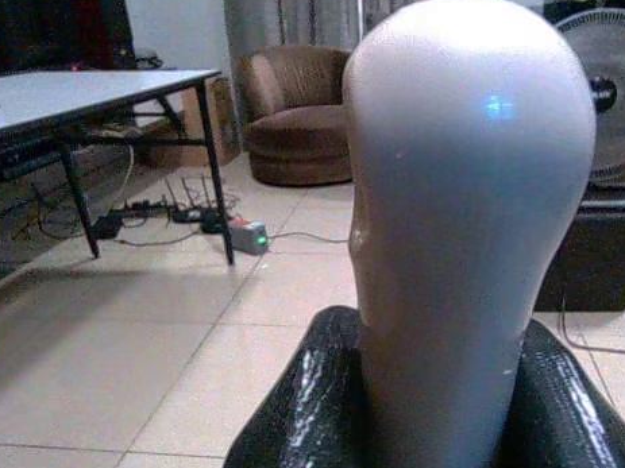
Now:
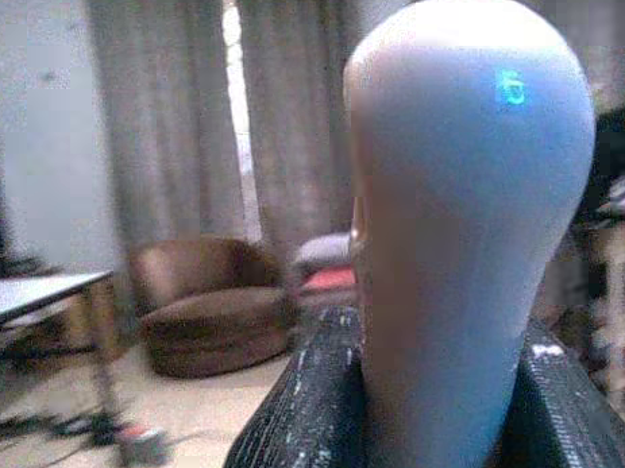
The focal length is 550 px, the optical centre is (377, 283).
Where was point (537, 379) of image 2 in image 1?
on the gripper
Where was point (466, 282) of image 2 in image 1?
moved
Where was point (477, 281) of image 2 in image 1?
moved
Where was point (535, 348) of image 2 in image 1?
on the gripper
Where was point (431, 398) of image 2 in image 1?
moved
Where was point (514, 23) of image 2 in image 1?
on the gripper
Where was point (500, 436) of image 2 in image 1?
on the gripper
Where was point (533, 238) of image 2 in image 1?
on the gripper
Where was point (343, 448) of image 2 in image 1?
on the gripper
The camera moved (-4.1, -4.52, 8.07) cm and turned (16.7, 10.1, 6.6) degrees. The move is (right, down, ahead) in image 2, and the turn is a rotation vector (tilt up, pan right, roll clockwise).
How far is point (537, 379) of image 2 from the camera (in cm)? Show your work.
Match in image 1: it moves with the camera, so can't triangulate
Depth by eye ≈ 7.0 cm
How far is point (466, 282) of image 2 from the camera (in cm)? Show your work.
Match in image 1: it moved, so can't triangulate
Depth by eye ≈ 5.9 cm
